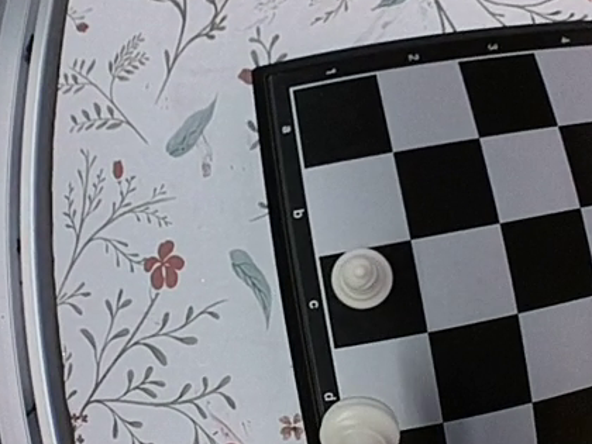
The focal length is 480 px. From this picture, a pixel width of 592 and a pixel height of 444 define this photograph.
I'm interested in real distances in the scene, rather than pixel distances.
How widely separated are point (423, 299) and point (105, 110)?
16.2 cm

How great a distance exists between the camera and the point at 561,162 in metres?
0.152

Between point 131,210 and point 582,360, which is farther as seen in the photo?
point 131,210

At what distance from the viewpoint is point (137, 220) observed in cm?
19.6

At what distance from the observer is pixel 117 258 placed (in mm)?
195

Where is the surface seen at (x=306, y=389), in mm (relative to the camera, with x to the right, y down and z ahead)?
(3, 57, 156)

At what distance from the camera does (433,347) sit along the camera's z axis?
0.150 metres

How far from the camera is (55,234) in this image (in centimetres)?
20.3

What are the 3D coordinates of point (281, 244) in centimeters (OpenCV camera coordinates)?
(-0.5, 0.8, 16.6)

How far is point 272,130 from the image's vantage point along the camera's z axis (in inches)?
6.84

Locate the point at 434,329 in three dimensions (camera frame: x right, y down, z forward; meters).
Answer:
(0.045, 0.035, 0.151)

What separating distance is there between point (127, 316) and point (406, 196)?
12.1cm

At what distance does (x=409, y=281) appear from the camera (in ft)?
0.509

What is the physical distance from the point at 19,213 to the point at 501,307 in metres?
0.215

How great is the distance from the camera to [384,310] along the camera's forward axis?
15.5 cm

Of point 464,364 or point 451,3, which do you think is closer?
point 464,364

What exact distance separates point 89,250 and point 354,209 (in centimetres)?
11.7

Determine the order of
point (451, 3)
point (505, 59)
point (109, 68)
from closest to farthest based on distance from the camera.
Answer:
point (505, 59) → point (451, 3) → point (109, 68)

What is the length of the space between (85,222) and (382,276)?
133mm

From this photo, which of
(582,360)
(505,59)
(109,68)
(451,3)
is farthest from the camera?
(109,68)

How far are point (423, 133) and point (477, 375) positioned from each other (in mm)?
86

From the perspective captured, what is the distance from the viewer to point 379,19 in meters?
0.192
